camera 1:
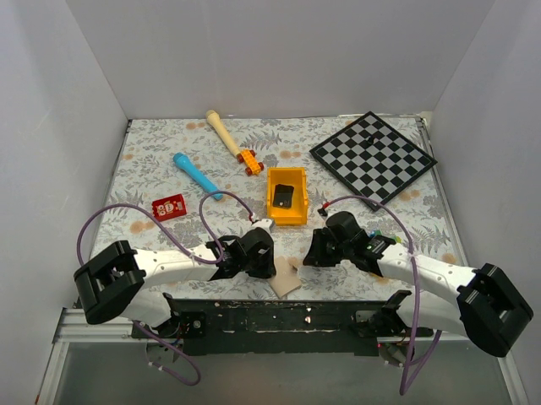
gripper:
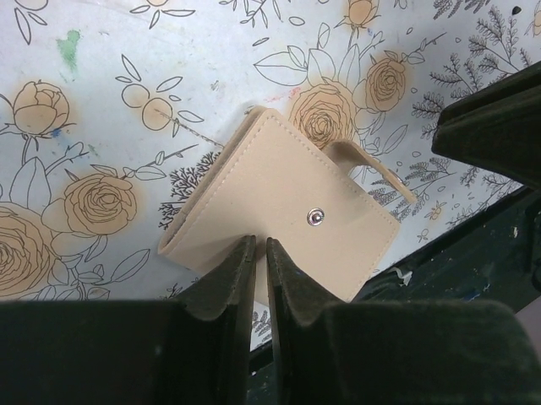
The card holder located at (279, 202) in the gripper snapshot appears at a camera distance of 15 centimetres.
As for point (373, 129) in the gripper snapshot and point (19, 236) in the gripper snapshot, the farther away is point (373, 129) in the gripper snapshot.
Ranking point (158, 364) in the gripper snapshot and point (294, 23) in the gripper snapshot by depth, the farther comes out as point (294, 23) in the gripper snapshot.
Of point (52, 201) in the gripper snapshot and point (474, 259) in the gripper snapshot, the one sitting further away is point (474, 259) in the gripper snapshot.
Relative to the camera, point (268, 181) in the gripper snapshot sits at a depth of 14 centimetres.
